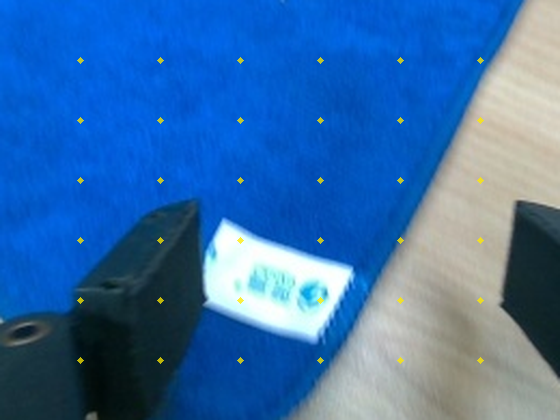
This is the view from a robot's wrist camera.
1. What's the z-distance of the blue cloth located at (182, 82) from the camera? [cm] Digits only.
15.2
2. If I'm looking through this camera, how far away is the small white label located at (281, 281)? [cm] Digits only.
12.4
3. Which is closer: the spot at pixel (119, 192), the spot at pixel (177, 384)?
spot at pixel (177, 384)
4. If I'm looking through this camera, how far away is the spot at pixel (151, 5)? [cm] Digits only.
16.8
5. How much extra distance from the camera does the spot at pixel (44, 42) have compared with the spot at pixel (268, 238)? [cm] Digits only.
3.3
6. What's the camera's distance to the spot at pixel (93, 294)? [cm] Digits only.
6.5
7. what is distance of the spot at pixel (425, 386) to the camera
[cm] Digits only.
10.9
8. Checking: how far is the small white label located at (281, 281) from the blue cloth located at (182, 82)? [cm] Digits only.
7.3
